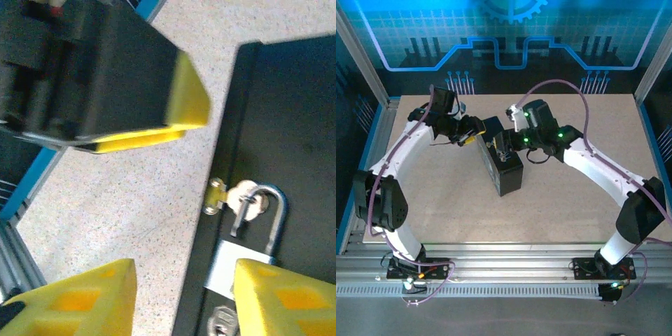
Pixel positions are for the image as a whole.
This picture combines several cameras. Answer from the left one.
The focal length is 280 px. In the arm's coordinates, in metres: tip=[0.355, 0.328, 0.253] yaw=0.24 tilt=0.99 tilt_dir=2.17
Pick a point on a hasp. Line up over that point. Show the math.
Hasp: pixel (216, 197)
Going straight down, the gripper lands at: (292, 289)
Gap right in the picture ≈ -0.009 m
Gap up in the picture ≈ 0.047 m
Picture right, in the arm's axes = (cos(yaw), sin(yaw)) = (cos(0.24), sin(0.24)) = (0.971, 0.238)
Picture up, in the arm's axes = (-sin(yaw), cos(yaw)) = (-0.238, 0.971)
Move = gap right × picture right + gap up × picture up = -0.009 × (0.971, 0.238) + 0.047 × (-0.238, 0.971) = (-0.020, 0.043) m
Target = tip + move = (0.355, 0.328) + (-0.020, 0.043) = (0.335, 0.371) m
Distance to move = √((-0.020)² + 0.043²) = 0.047 m
Lined up before moving (within 0.02 m)? 0.047 ≥ 0.02, so no
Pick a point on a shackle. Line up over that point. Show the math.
Shackle: pixel (279, 218)
Going straight down, the gripper lands at: (292, 289)
Gap right in the picture ≈ 0.025 m (measured parallel to the ground, though from here the point appears left of the landing spot)
Gap up in the picture ≈ 0.030 m
Picture right, in the arm's axes = (cos(yaw), sin(yaw)) = (cos(0.24), sin(0.24)) = (0.971, 0.238)
Picture up, in the arm's axes = (-sin(yaw), cos(yaw)) = (-0.238, 0.971)
Move = gap right × picture right + gap up × picture up = 0.025 × (0.971, 0.238) + 0.030 × (-0.238, 0.971) = (0.017, 0.035) m
Target = tip + move = (0.355, 0.328) + (0.017, 0.035) = (0.372, 0.363) m
Distance to move = √(0.017² + 0.035²) = 0.039 m
Lined up before moving (within 0.02 m)? 0.039 ≥ 0.02, so no
